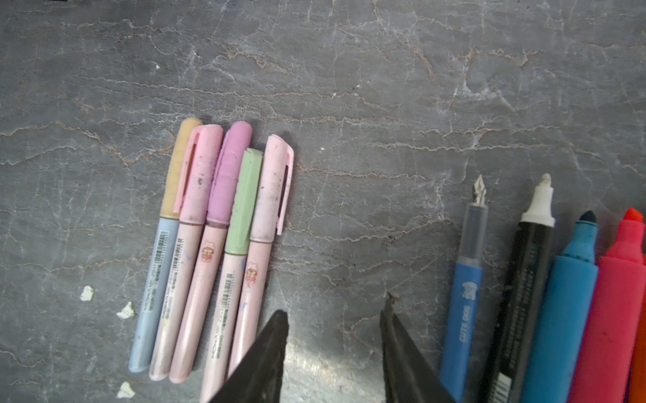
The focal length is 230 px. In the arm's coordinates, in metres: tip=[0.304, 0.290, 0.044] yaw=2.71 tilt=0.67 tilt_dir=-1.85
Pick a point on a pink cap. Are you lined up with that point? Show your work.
Pink cap: at (239, 135)
Going straight down, the gripper lands at: (336, 304)
Offset right in the picture ≈ -0.058 m
Offset up in the picture ≈ 0.091 m
Picture right, in the arm's axes = (cos(yaw), sin(yaw)) = (cos(2.71), sin(2.71)) = (-0.908, 0.418)
Picture up, in the arm's axes = (-sin(yaw), cos(yaw)) = (-0.418, -0.908)
Move = offset right · picture right + offset up · picture up = -0.058 · (-0.908, 0.418) + 0.091 · (-0.418, -0.908) = (0.015, -0.107) m
New position = tip + move = (0.304, 0.290) + (0.015, -0.107) = (0.319, 0.183) m
Length of the move = √(0.015² + (-0.107)²) = 0.108 m
Lined up (within 0.02 m)? 0.108 ≥ 0.02, so no
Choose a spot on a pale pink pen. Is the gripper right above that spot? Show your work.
Pale pink pen: at (205, 140)
Going straight down, the gripper lands at: (336, 304)
Offset right in the picture ≈ -0.078 m
Offset up in the picture ≈ 0.088 m
Picture right, in the arm's axes = (cos(yaw), sin(yaw)) = (cos(2.71), sin(2.71)) = (-0.908, 0.418)
Picture up, in the arm's axes = (-sin(yaw), cos(yaw)) = (-0.418, -0.908)
Move = offset right · picture right + offset up · picture up = -0.078 · (-0.908, 0.418) + 0.088 · (-0.418, -0.908) = (0.034, -0.113) m
New position = tip + move = (0.304, 0.290) + (0.034, -0.113) = (0.338, 0.177) m
Length of the move = √(0.034² + (-0.113)²) = 0.118 m
Lined up (within 0.02 m)? 0.118 ≥ 0.02, so no
